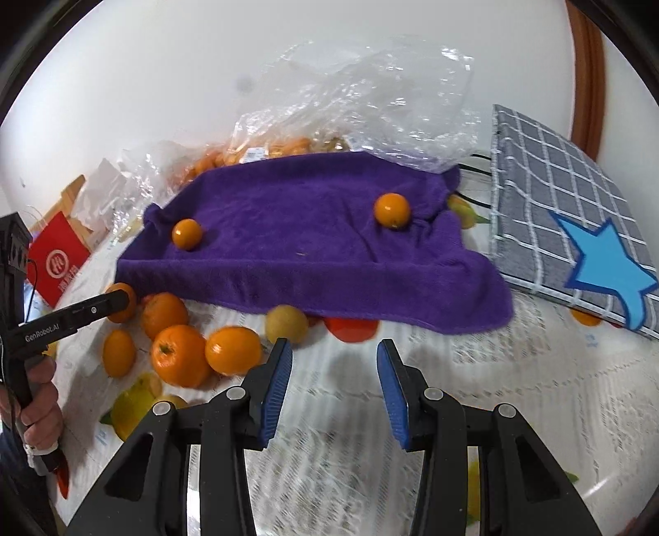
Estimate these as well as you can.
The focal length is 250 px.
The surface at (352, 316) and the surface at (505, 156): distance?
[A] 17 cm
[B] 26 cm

[B]

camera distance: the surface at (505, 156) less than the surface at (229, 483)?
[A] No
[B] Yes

[A]

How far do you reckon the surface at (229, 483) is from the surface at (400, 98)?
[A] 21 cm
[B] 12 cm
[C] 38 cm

[C]

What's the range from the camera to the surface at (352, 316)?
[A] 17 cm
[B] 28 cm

[A]

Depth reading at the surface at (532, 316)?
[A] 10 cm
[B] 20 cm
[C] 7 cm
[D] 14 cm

[D]

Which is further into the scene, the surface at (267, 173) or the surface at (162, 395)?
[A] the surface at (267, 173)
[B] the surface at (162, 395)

[A]

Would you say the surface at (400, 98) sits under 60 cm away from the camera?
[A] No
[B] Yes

[B]

